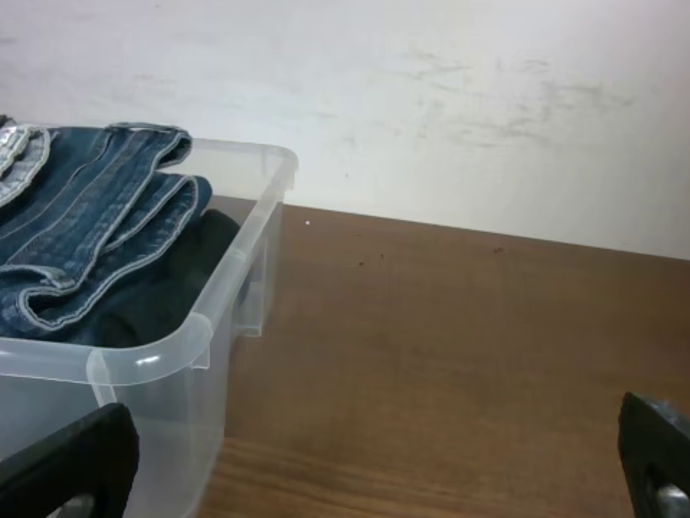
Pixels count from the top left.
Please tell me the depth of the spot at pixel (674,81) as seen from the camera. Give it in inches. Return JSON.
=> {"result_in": 19.7}
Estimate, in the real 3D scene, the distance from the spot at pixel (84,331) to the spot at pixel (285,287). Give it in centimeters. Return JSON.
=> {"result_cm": 25.0}
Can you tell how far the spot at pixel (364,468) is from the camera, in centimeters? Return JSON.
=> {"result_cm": 28.9}
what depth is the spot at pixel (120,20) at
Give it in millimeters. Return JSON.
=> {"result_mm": 570}
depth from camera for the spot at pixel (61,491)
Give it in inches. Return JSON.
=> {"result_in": 2.8}
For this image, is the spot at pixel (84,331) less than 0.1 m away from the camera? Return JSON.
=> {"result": false}
